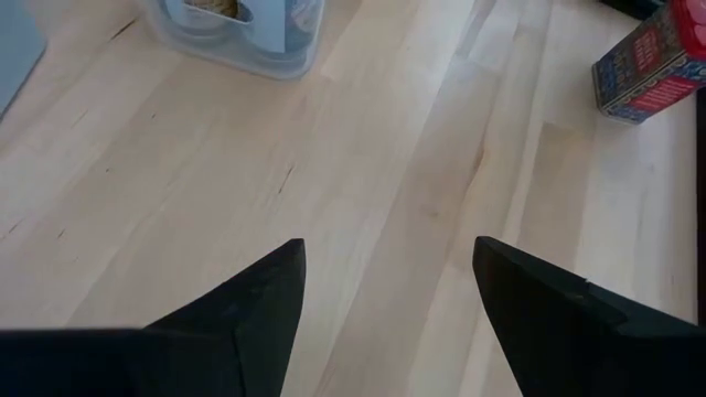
[INFO] measured depth of the cork tray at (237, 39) (metres): 0.26
[INFO] shift to point the gripper at the cork tray (metres): left by 0.09, up by 0.07
[INFO] sideways alignment to the patterned tin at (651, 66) (metres): right by 0.23
[INFO] the patterned tin distance to camera (metres): 0.28
